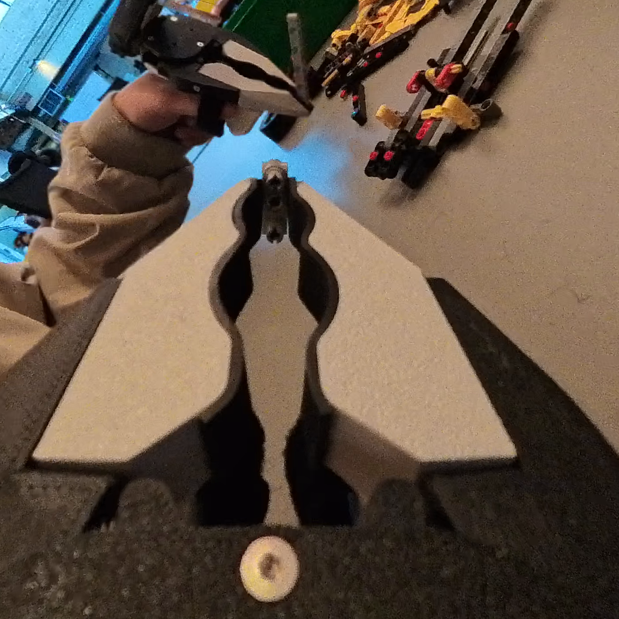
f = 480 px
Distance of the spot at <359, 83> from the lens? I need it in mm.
~425 millimetres.
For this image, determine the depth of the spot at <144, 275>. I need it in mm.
~94 millimetres.
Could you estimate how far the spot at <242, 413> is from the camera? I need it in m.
~0.294 metres.
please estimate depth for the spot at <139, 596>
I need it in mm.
~52 millimetres.
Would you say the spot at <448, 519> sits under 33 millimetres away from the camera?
No.
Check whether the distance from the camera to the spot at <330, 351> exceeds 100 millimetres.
No.
